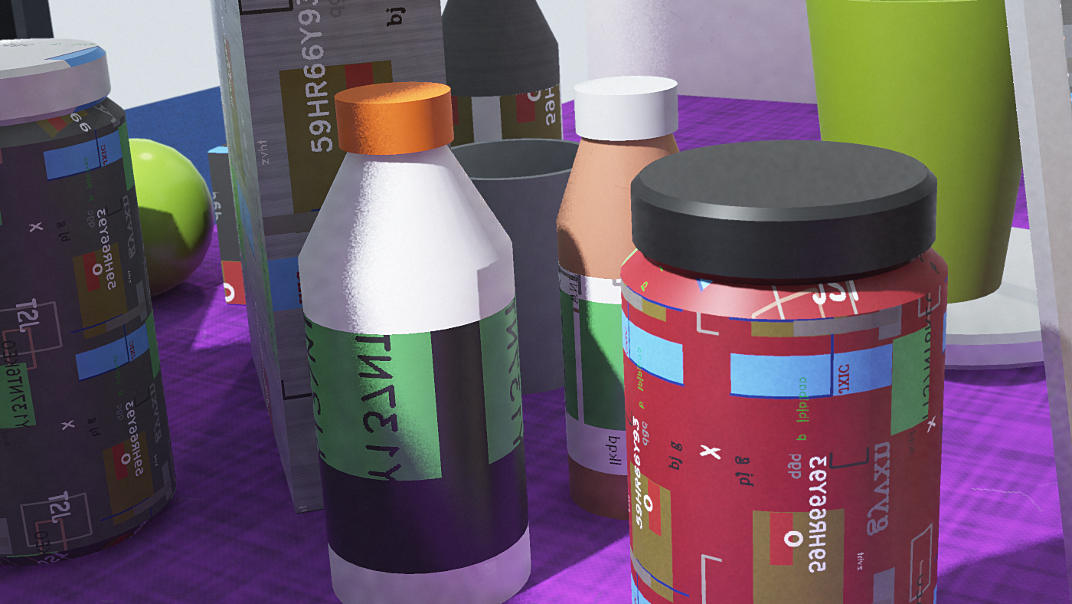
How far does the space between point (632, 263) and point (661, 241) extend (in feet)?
0.061

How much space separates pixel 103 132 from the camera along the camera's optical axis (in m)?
0.428

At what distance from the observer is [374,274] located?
1.233 feet

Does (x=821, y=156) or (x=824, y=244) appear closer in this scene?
(x=824, y=244)

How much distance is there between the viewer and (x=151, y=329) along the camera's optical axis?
46.2 centimetres

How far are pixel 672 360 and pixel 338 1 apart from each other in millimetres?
188

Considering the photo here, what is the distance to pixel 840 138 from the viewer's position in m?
0.495

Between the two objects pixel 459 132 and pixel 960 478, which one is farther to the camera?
pixel 459 132

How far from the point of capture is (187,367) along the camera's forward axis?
60.5cm

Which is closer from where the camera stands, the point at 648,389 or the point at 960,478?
the point at 648,389

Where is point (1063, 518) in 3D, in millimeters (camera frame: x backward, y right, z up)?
(-350, 123, -50)

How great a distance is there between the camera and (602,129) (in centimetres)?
42.8

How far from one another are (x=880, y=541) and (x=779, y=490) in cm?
2.5

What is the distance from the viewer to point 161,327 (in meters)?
0.654

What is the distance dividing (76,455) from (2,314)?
48 mm

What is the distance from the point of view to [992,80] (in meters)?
0.470

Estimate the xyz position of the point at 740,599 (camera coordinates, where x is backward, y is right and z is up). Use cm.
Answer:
(-29.8, 4.0, -5.9)
